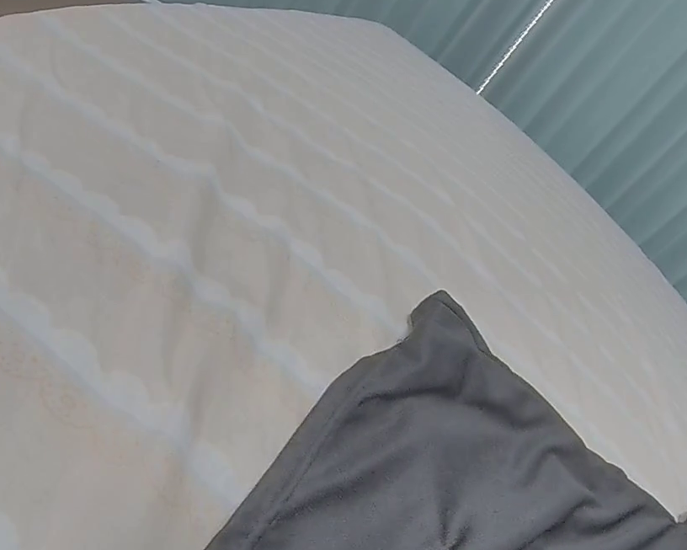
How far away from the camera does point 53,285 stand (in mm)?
181

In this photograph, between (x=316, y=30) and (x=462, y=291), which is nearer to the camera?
(x=462, y=291)

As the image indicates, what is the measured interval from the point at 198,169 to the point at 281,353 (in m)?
0.150

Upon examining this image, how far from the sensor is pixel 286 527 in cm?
15.5

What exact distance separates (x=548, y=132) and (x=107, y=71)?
1441 millimetres

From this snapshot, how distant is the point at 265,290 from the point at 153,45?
13.05 inches

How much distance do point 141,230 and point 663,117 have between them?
5.292ft

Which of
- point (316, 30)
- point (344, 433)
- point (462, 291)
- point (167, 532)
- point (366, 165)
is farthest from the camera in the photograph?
point (316, 30)

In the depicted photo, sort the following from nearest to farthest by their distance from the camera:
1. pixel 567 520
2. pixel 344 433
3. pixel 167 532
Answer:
1. pixel 167 532
2. pixel 344 433
3. pixel 567 520

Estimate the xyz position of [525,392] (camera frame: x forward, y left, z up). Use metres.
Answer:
(0.294, -0.132, -0.080)

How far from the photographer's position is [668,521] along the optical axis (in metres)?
0.306

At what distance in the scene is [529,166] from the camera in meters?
0.882

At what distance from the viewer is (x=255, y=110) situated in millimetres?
405

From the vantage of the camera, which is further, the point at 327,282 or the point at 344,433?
the point at 327,282

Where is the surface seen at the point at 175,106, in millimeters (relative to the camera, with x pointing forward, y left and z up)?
(344, 132, 141)

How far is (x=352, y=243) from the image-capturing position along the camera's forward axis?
1.061 ft

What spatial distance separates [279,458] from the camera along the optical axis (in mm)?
178

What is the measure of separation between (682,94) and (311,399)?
1612mm

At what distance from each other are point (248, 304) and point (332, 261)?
8.1 cm

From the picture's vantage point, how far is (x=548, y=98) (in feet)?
4.543

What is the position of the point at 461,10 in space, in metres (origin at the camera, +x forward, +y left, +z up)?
(1.369, -0.379, 0.880)

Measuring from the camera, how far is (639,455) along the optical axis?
14.26 inches

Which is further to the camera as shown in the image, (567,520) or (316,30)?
(316,30)
